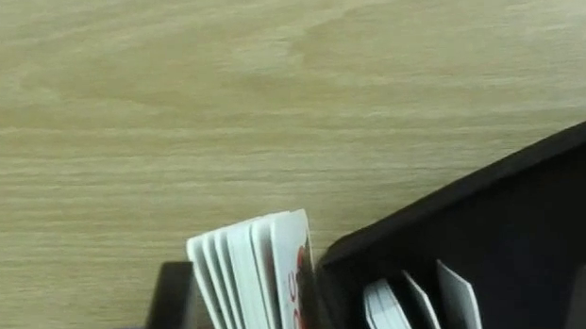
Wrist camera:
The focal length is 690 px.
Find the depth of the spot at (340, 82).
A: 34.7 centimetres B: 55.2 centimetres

A

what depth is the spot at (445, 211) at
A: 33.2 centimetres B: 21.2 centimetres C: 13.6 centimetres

A

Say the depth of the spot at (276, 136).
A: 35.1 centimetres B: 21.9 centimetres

A

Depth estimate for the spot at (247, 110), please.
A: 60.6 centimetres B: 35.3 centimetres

B

